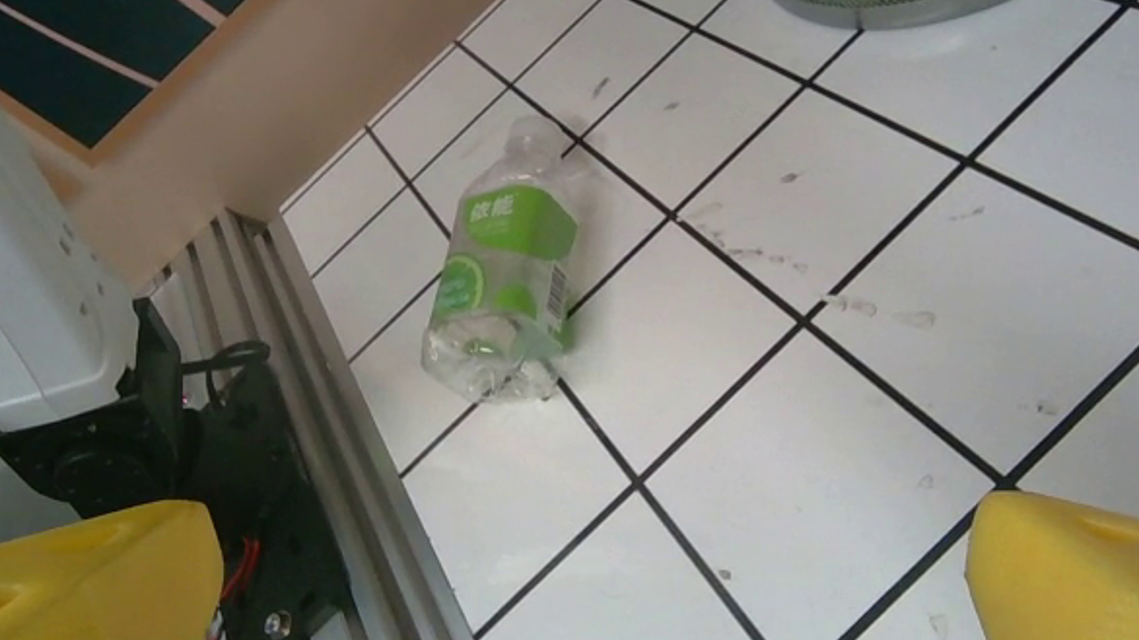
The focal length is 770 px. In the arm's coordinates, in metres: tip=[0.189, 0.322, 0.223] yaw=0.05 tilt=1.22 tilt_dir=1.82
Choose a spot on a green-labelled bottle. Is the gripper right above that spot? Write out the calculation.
Green-labelled bottle: at (504, 267)
Spot straight below the gripper: below the image
Error right in the image ≈ -0.125 m
Error up in the image ≈ 0.201 m
Image right, in the arm's axes = (cos(yaw), sin(yaw)) = (cos(0.05), sin(0.05)) = (0.999, 0.050)
Image up, in the arm's axes = (-sin(yaw), cos(yaw)) = (-0.050, 0.999)
Move = error right × image right + error up × image up = -0.125 × (0.999, 0.050) + 0.201 × (-0.050, 0.999) = (-0.135, 0.195) m
Goal = tip + move = (0.189, 0.322) + (-0.135, 0.195) = (0.054, 0.517) m
Distance to move = √((-0.135)² + 0.195²) = 0.237 m
Lined up (within 0.02 m)? 0.237 ≥ 0.02, so no
